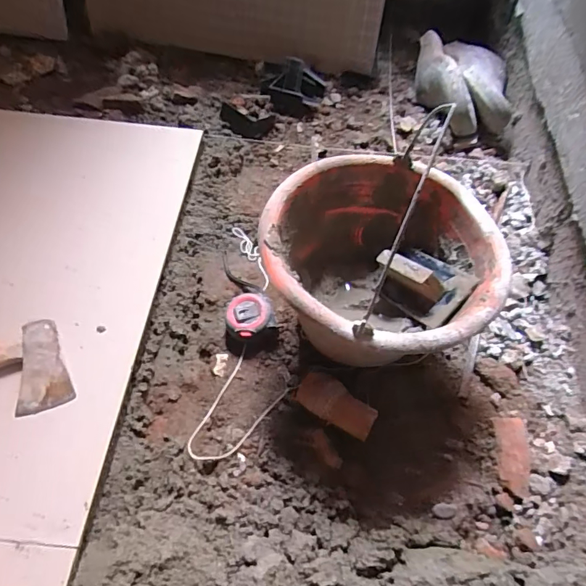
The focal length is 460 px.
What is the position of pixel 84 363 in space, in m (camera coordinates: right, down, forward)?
(-0.235, 0.079, 0.516)

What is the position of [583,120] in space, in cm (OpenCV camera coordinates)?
(35.3, -21.0, 55.8)

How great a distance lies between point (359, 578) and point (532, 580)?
6.31 inches

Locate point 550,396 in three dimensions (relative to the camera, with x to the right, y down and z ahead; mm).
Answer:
(317, 128, 565)

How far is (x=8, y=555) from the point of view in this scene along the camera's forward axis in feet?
1.35

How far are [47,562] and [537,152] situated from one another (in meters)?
0.80

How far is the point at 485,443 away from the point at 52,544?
0.45 meters

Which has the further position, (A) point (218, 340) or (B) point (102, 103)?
(B) point (102, 103)

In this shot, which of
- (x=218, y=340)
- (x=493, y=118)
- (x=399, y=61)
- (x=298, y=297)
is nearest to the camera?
(x=298, y=297)

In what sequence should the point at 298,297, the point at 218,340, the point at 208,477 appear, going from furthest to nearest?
the point at 218,340 → the point at 208,477 → the point at 298,297

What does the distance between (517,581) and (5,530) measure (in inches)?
18.75

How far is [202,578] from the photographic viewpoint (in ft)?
1.36

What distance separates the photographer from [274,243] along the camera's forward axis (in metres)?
0.46

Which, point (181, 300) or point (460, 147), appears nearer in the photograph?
point (181, 300)

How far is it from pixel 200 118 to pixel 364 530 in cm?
68.4

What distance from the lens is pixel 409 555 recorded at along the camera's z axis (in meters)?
0.45

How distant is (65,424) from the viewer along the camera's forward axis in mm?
477

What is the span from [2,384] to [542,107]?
31.03 inches

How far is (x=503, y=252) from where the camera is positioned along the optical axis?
1.509 ft

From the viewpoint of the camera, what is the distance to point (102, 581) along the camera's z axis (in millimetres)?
403

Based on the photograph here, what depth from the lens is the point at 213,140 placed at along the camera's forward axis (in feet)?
2.51

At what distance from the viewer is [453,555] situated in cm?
45.0
